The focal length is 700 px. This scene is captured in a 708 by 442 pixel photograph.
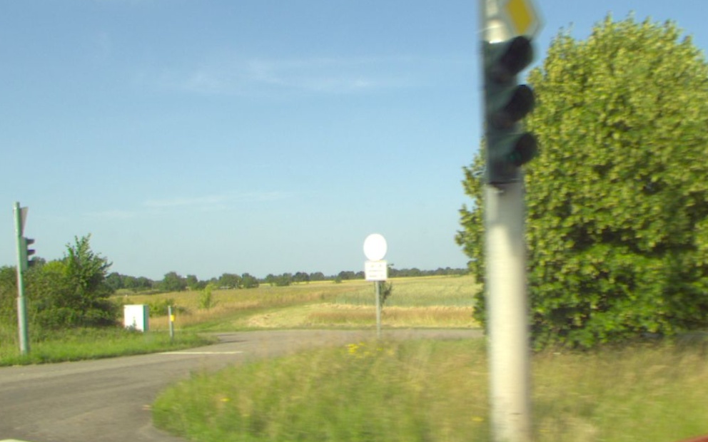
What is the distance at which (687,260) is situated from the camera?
41.6 ft

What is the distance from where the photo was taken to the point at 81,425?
862 cm

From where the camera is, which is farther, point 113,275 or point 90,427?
point 113,275

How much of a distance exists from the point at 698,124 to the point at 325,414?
31.1ft

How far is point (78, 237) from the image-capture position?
86.9 feet

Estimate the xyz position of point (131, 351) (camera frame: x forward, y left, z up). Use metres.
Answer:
(20.30, 6.47, -3.67)

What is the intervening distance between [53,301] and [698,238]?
21278 millimetres

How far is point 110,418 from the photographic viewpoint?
9.06m

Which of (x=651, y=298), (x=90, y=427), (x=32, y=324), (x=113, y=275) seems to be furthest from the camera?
(x=113, y=275)

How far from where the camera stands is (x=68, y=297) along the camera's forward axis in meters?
25.9

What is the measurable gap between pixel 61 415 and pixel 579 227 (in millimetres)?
10277

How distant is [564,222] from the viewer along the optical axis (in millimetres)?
13566

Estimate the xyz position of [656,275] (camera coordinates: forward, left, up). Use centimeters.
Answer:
(1304, -571, -100)

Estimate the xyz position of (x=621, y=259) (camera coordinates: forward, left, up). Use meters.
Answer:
(13.25, -5.11, -0.71)

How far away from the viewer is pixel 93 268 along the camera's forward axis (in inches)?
1041

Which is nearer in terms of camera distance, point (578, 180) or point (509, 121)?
point (509, 121)

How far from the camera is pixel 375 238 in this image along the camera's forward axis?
16662 millimetres

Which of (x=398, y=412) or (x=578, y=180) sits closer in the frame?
(x=398, y=412)

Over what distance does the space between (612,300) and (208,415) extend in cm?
892

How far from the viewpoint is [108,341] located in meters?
23.2

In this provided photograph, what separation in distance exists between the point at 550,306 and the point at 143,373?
837 cm

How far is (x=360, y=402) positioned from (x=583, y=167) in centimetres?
763

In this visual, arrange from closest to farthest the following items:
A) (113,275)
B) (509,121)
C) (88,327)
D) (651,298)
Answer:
(509,121)
(651,298)
(88,327)
(113,275)
